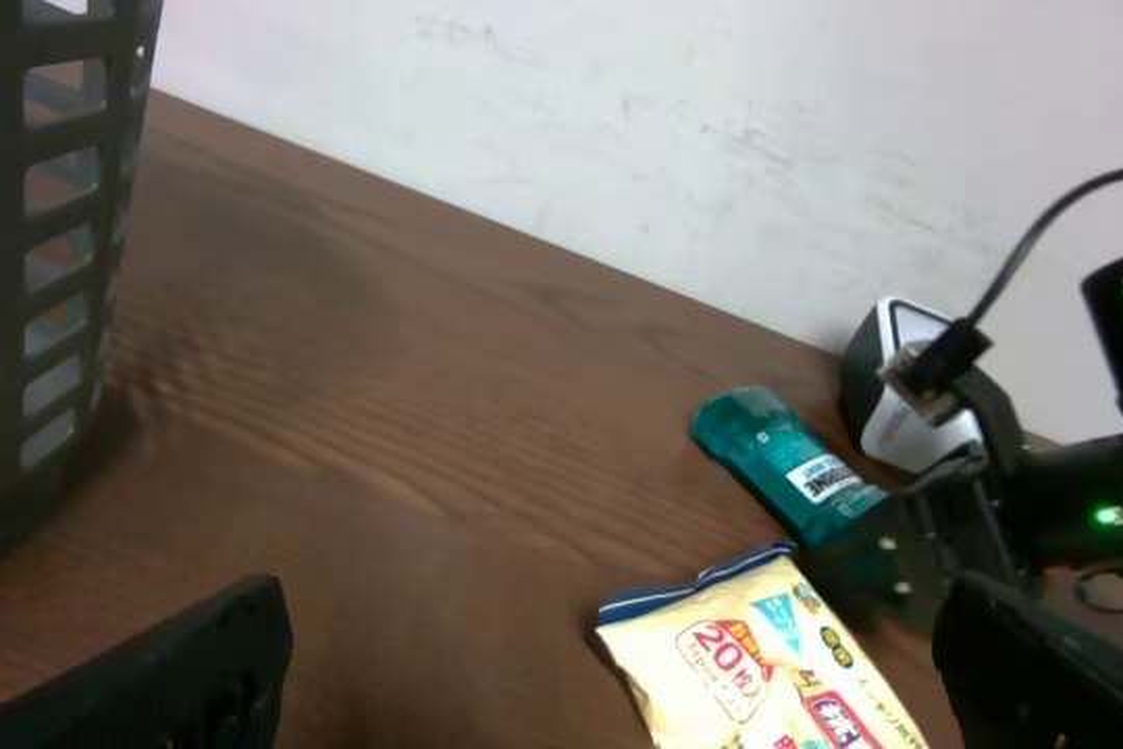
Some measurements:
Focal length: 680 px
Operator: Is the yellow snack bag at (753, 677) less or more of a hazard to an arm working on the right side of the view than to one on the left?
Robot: more
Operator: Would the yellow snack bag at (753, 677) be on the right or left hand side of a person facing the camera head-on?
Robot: left
